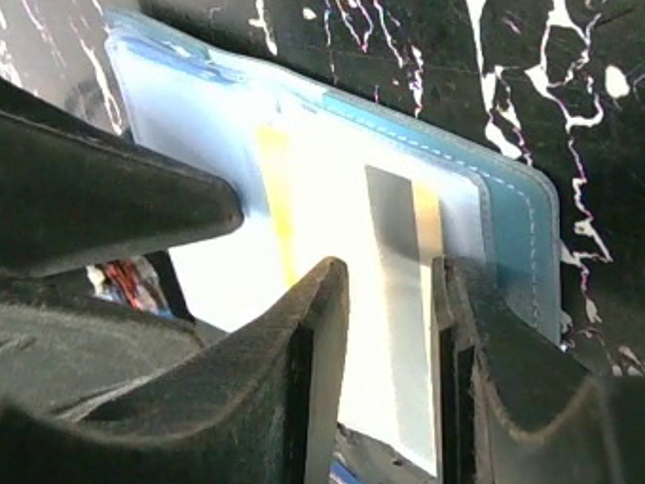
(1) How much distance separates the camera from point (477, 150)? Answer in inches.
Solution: Point (477, 150) sits about 5.1 in away.
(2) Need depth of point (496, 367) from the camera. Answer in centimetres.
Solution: 8.6 cm, roughly.
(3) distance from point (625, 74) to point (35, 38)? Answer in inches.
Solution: Around 11.4 in, point to point.
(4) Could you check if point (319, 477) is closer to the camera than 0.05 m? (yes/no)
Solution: no
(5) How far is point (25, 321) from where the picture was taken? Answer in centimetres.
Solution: I'd say 15.6 cm.
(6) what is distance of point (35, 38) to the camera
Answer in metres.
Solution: Somewhere near 0.328 m.
